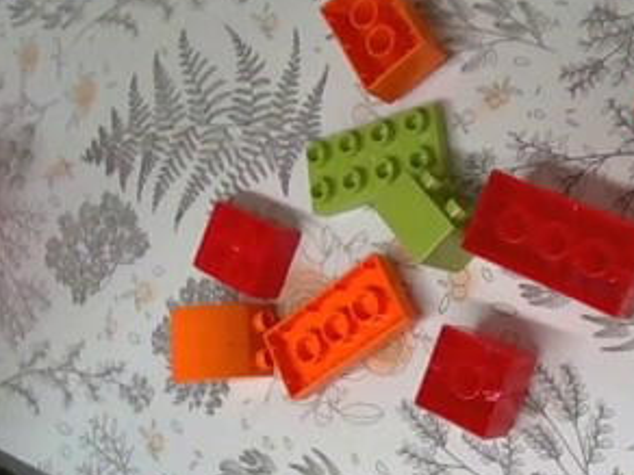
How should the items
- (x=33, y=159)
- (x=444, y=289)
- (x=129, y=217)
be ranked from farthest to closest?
1. (x=33, y=159)
2. (x=129, y=217)
3. (x=444, y=289)

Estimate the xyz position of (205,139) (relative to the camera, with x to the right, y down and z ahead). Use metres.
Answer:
(-0.052, -0.047, 0.420)

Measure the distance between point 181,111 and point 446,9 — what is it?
14.9 cm

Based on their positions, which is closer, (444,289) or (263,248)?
(444,289)

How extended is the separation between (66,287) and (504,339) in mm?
249

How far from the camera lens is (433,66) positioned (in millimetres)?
341

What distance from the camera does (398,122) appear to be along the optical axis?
1.127ft

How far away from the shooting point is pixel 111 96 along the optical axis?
46.4 cm

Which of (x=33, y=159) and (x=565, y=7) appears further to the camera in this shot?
(x=33, y=159)

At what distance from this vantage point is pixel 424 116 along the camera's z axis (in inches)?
13.11

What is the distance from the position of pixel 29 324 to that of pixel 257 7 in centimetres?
20.8

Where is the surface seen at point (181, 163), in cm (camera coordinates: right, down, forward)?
(-6.4, -3.6, 42.7)

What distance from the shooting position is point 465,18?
34.3cm

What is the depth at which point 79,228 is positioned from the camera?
0.464 meters

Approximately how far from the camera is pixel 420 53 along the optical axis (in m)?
0.331

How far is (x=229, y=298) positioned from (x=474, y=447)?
138 mm

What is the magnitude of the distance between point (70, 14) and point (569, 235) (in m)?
0.332

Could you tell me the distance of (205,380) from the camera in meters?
0.362

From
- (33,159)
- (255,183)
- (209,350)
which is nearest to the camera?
(209,350)

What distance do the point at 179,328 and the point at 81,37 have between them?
20.1 cm

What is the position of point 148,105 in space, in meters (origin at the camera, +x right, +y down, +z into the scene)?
(-0.083, -0.067, 0.447)

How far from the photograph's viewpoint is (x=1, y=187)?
509 mm
